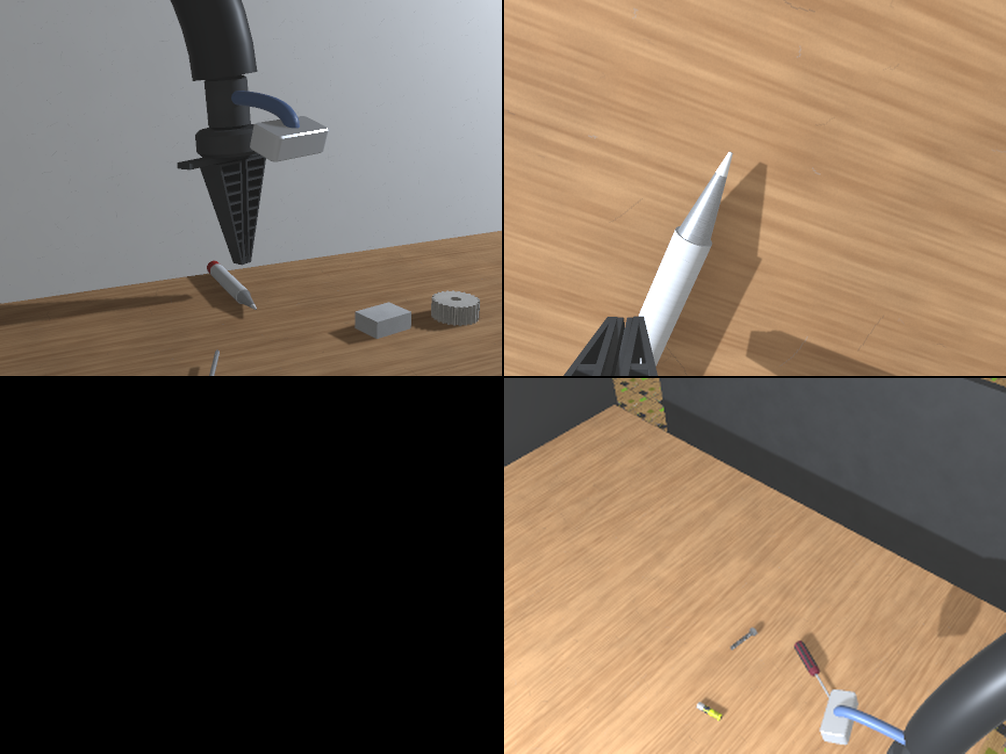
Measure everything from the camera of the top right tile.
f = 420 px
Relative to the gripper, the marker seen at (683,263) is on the right.
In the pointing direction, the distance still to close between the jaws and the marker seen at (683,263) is 0.6 in.
